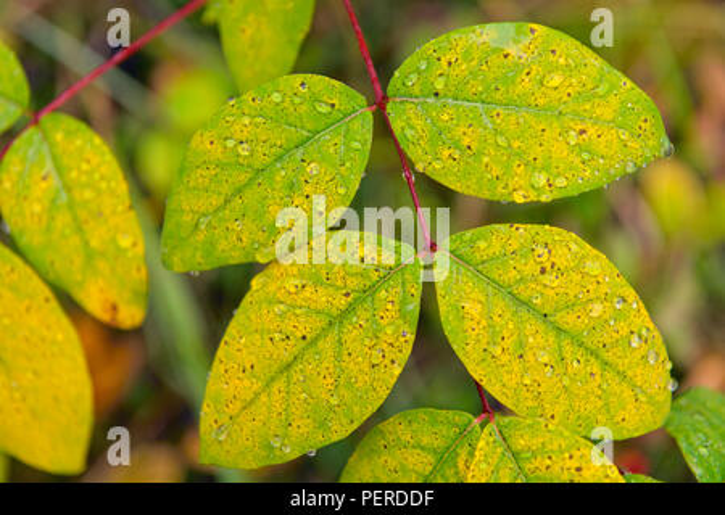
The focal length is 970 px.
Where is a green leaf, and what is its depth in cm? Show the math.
Location: (521, 113)
Endpoints: (389, 94), (666, 135)
Size in the image = sqrt((666 - 389)^2 + (135 - 94)^2) = 280 px
Physical size ≈ 5.9 cm
Distance = focal length * physical size / size in the image = 970 * 5.9 / 280 = 20.4 cm
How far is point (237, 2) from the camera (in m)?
0.255
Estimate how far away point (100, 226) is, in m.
0.225
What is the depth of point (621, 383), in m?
0.195
